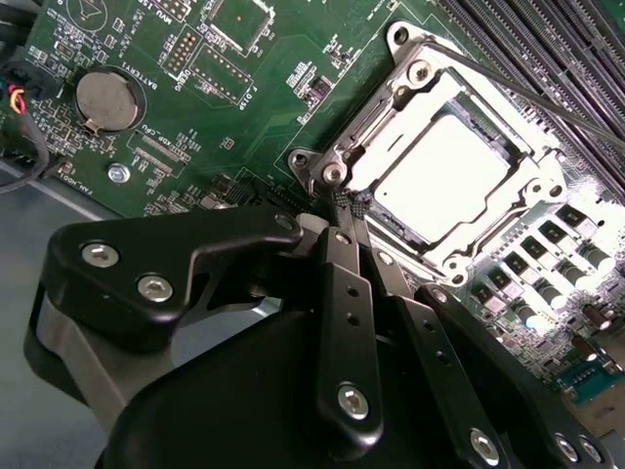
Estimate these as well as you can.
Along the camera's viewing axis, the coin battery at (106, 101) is 13.0 cm out.
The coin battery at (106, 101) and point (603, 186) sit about 19.9 cm from each other.
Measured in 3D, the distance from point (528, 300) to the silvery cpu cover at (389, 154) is 11.2 cm.
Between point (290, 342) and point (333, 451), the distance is 2.5 cm.
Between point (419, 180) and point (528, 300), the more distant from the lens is point (528, 300).
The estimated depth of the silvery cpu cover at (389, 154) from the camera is 14.5 cm.
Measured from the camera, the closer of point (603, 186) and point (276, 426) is point (276, 426).
